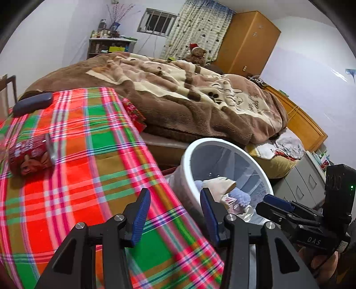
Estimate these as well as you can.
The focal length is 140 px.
**Question:** Find the distance between the plaid-covered table at pixel x=93, y=142 and the camera.
**Answer:** 210 mm

**Question:** Find the distance between pixel x=197, y=60 and the camera.
**Answer:** 1968 mm

**Question:** Find the distance between pixel x=178, y=80 and the camera.
**Answer:** 807 mm

**Question:** Find the distance between pixel x=82, y=181 and the camera.
**Answer:** 157 mm

**Question:** Find the distance between pixel x=228, y=104 and the camera.
**Answer:** 789 mm

**Question:** Find the distance between pixel x=174, y=258 and the camera.
**Answer:** 131 mm

**Question:** How do pixel x=233, y=62 and pixel x=283, y=207 compare, which is closer to the camera?
**Answer:** pixel x=283, y=207

